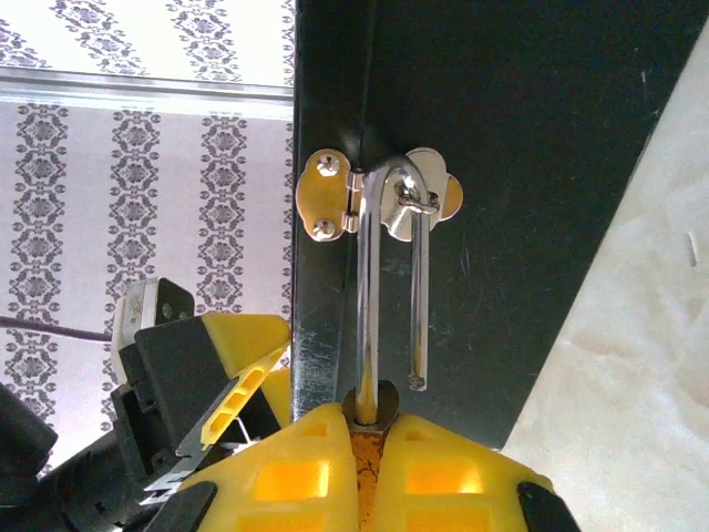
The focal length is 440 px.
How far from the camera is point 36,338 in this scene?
2.124ft

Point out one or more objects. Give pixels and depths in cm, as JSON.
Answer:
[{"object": "shackle", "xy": [419, 299], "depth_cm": 10.0}, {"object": "padlock", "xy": [367, 299], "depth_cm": 8.9}]

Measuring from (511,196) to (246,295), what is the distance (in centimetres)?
62.4

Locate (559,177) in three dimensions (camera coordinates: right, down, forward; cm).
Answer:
(5.2, -2.3, 10.9)

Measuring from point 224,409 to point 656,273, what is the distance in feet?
0.550

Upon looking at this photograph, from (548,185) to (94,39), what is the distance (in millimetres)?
654

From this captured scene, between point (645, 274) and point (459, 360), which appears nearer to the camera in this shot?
point (645, 274)

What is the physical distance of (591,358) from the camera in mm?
125

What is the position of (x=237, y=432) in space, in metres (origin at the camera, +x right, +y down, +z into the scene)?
(-0.075, 0.104, 0.278)

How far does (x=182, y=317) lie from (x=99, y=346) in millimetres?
475

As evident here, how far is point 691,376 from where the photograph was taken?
9.3 centimetres

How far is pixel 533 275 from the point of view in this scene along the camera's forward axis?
0.125 m

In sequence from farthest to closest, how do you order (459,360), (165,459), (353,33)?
(165,459), (459,360), (353,33)

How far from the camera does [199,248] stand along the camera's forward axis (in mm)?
689

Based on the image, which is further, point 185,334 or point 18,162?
point 18,162

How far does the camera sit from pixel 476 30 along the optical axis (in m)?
0.088

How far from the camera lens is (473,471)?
0.067 metres

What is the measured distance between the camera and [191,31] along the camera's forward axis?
1.781 ft
